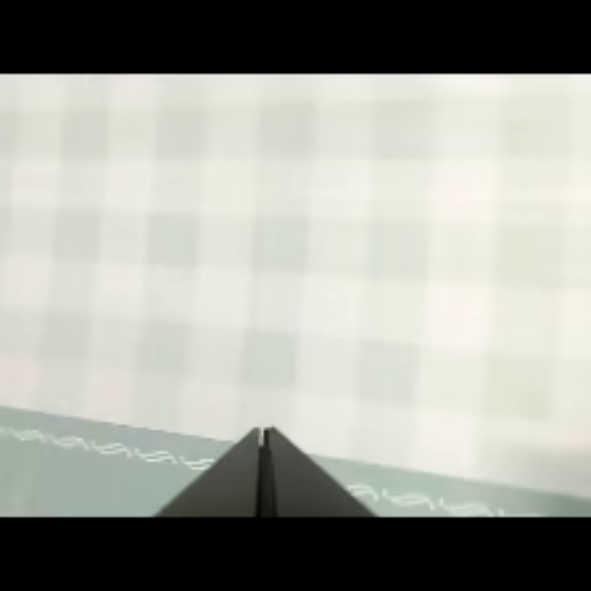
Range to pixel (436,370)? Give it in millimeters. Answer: 391 mm.
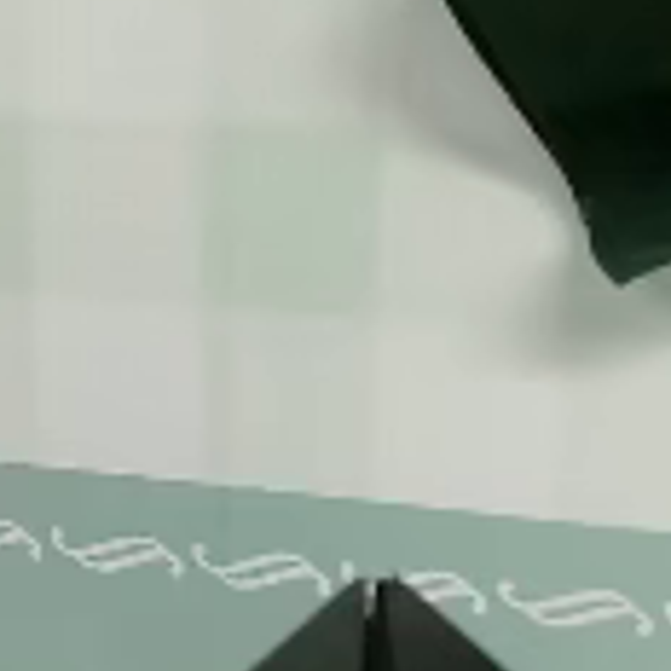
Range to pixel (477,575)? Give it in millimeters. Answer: 298 mm.
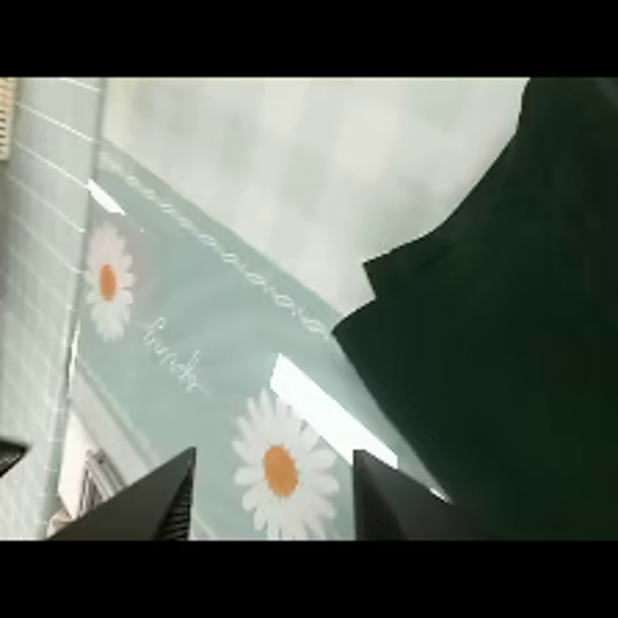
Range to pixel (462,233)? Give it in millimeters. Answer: 319 mm.
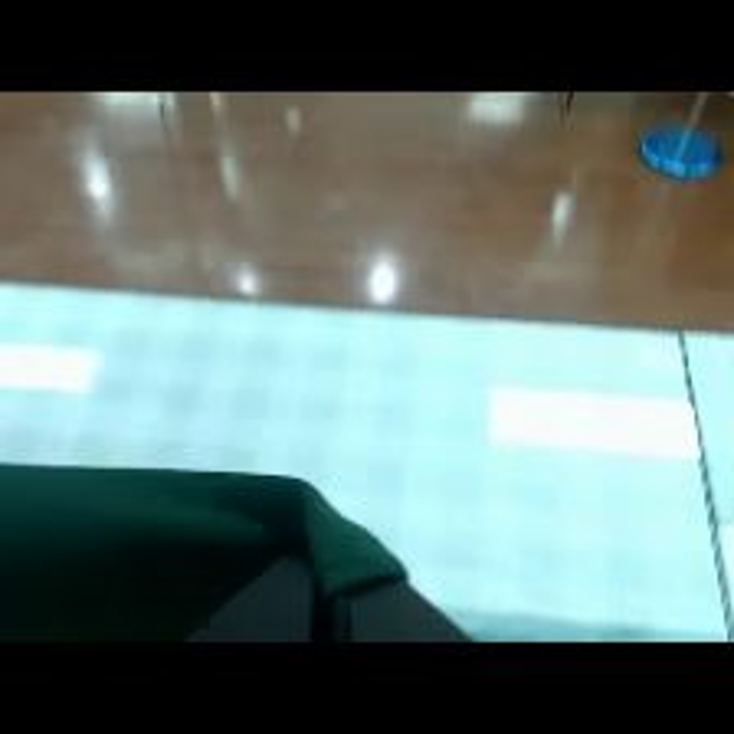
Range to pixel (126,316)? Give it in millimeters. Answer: 924 mm.
